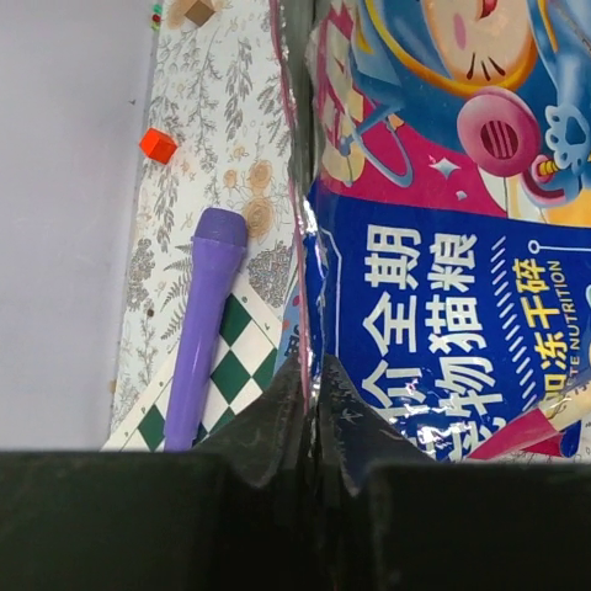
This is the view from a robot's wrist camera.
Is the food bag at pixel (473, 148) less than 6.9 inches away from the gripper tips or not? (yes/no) yes
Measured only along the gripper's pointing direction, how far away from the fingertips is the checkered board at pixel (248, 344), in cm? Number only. 19.9
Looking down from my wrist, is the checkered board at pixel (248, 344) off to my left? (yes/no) yes
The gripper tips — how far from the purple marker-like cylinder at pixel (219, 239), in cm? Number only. 33.6
